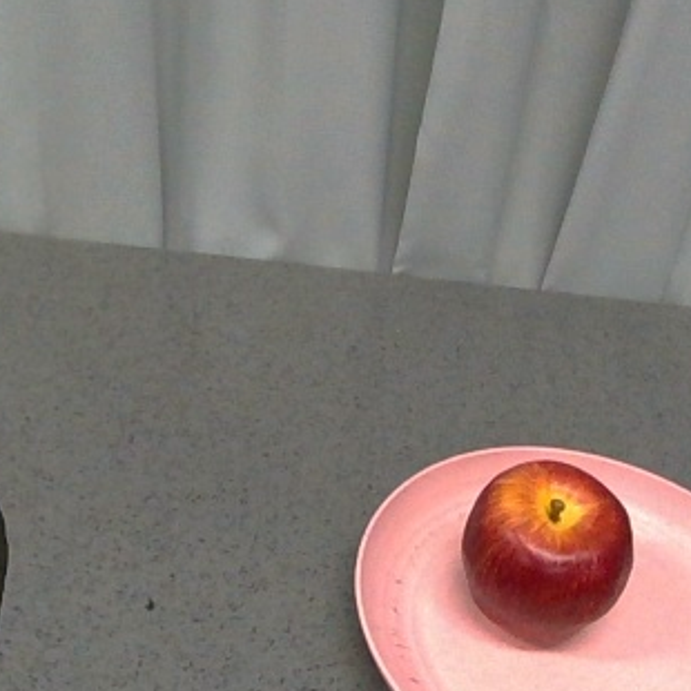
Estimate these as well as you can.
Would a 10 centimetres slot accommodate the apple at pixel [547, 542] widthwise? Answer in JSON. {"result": true}
